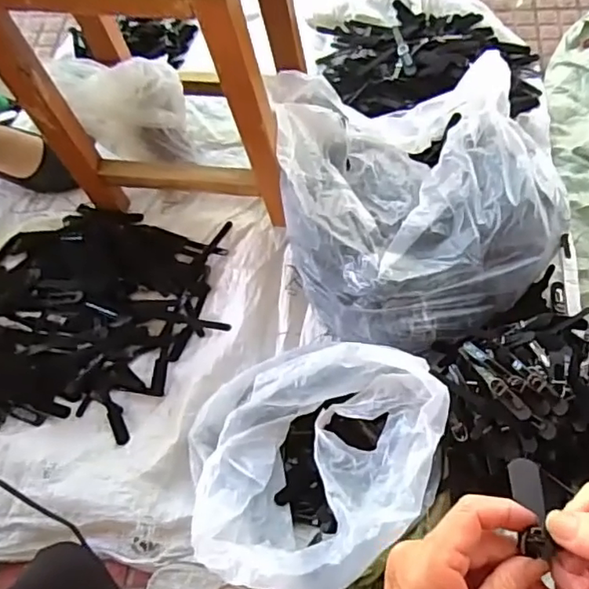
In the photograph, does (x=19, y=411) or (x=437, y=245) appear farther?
(x=19, y=411)

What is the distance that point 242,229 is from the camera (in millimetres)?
917

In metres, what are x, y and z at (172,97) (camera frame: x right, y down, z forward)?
(-0.154, -0.262, 0.862)

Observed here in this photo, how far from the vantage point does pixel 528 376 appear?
624 millimetres

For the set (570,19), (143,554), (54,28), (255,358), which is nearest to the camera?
(143,554)

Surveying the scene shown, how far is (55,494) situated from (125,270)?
12.69 inches

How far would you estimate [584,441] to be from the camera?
0.606 m

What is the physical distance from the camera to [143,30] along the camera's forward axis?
3.591ft

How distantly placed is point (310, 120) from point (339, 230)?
197 millimetres

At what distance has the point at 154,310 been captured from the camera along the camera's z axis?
870mm

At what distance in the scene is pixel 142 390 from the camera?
809 millimetres

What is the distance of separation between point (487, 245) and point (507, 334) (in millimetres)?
117

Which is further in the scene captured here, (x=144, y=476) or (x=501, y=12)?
(x=501, y=12)

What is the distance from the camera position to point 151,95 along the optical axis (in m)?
0.841

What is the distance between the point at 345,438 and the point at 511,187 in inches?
14.76

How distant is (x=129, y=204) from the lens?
3.195 feet

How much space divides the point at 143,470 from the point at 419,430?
33.7 centimetres

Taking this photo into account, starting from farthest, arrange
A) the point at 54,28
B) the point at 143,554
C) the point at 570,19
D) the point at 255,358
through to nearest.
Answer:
1. the point at 54,28
2. the point at 570,19
3. the point at 255,358
4. the point at 143,554

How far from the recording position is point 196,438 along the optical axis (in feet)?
2.382

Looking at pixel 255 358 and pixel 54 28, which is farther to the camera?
pixel 54 28

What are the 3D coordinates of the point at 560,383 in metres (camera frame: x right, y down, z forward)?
(0.309, 0.103, 0.616)

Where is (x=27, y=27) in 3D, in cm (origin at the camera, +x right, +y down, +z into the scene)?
(-47.3, -48.2, 123.0)

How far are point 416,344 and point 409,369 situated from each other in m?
0.077
